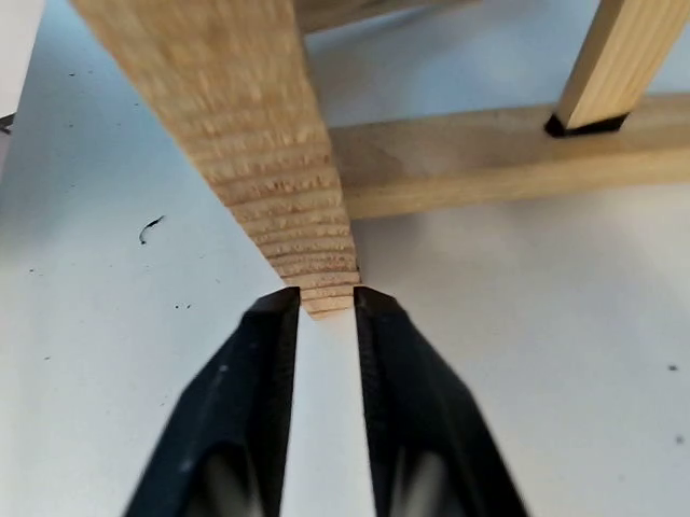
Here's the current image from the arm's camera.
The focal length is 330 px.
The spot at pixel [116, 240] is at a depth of 15.9 cm.
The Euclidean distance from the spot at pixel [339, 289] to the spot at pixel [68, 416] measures 11.2 cm.
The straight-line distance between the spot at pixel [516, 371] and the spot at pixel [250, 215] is 10.0 cm.
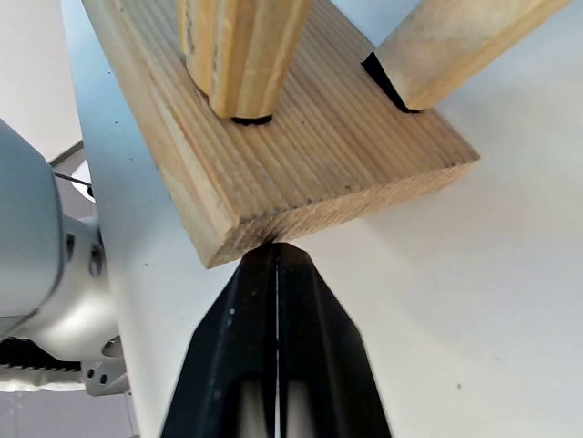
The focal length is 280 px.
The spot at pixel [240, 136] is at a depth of 8.7 cm.
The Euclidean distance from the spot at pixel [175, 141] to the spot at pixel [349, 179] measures 5.7 cm.
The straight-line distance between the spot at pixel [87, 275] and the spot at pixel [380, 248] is 19.2 cm.
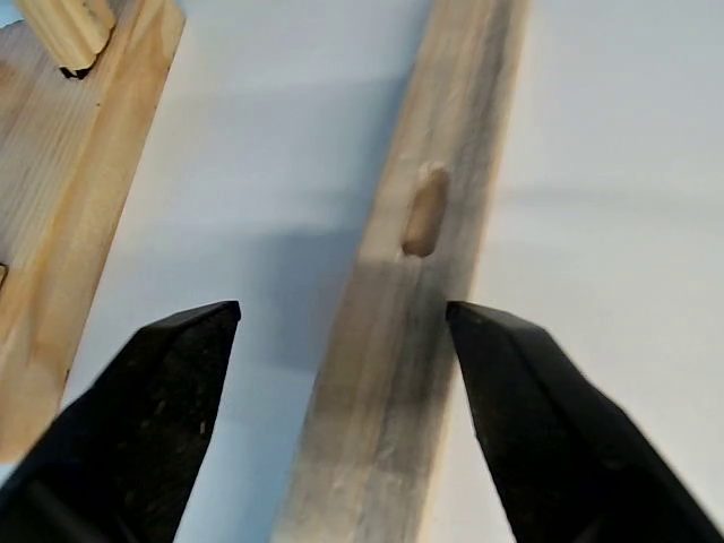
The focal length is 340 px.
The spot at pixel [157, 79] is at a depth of 20.8 cm.
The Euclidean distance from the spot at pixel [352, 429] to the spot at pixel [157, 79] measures 23.2 cm.
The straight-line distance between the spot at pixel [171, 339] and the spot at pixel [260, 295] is 8.3 cm.
